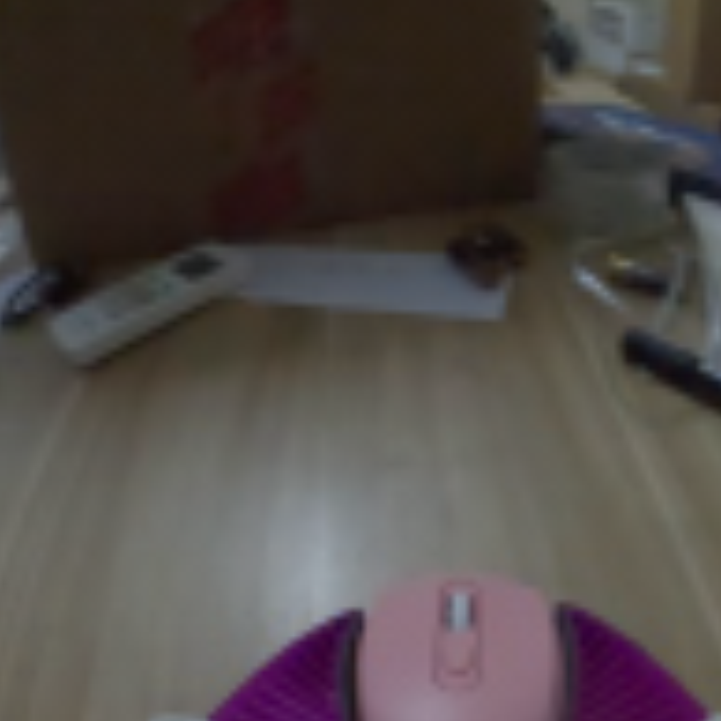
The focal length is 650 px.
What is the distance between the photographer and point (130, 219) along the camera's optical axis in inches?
18.33

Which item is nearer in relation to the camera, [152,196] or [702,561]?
[702,561]

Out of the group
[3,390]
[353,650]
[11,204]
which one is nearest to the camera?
[353,650]

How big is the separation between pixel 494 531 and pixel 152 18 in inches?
15.12

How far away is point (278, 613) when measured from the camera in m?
0.217

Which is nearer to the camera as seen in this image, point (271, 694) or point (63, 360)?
point (271, 694)

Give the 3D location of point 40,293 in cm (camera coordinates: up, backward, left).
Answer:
(4.9, -44.0, 23.9)

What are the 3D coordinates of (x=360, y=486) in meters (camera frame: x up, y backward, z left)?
(-0.052, -0.265, 0.001)

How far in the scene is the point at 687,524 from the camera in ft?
0.730

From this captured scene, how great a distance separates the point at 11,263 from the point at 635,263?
20.57 inches

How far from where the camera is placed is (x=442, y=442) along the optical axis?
280 millimetres

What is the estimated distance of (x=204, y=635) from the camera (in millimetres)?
211

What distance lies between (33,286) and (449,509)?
37.2cm

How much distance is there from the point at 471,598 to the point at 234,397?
0.193 m

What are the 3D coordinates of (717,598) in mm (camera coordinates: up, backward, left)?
(-84, -192, -123)

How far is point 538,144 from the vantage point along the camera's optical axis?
18.79 inches

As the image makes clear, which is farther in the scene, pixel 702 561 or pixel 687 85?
pixel 687 85

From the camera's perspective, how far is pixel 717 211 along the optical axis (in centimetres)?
42.7

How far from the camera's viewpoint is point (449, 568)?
0.225 metres

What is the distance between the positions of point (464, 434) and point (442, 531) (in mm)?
56

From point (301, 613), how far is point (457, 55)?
381mm

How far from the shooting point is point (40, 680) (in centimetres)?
19.6

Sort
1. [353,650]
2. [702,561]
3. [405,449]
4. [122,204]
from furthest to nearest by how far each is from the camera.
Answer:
[122,204], [405,449], [702,561], [353,650]
